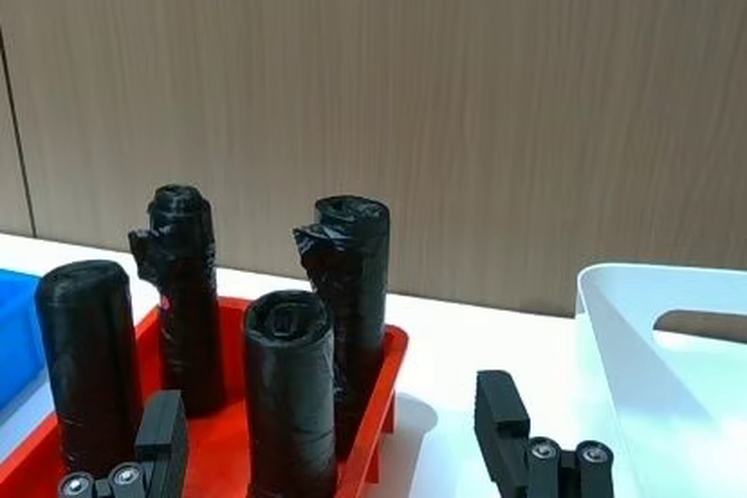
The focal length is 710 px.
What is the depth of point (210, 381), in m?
0.486
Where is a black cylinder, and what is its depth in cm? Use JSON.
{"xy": [287, 323], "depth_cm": 31.8}
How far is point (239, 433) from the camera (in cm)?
47.9
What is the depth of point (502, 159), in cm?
58.3
